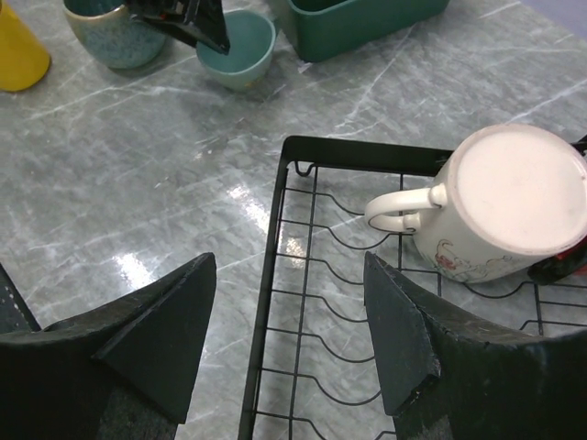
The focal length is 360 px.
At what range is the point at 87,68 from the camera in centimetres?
48.1

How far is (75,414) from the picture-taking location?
0.203ft

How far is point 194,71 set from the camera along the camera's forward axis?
46.9 centimetres

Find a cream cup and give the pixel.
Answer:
(514, 206)

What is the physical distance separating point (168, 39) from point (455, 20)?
39.0 centimetres

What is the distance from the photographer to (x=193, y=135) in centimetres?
43.6

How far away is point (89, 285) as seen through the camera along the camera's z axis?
1.245ft

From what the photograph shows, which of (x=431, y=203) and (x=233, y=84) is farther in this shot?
(x=233, y=84)

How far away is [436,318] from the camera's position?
82 mm

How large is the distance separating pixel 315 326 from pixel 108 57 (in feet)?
1.318

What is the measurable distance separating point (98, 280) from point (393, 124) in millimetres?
373

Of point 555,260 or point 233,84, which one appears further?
point 233,84

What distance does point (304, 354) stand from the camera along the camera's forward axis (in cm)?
34.5

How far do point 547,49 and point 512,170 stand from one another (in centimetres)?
31.8

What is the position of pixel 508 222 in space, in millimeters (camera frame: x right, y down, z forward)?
(139, 3, 239)

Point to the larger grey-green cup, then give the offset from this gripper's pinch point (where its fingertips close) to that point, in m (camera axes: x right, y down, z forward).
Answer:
[115, 31], offset (-0.208, -0.233, 0.260)

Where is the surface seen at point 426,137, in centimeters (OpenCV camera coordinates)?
(14.6, -9.4, 41.9)

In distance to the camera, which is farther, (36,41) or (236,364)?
(36,41)

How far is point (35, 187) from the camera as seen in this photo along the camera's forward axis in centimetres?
42.3

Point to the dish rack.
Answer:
(276, 276)
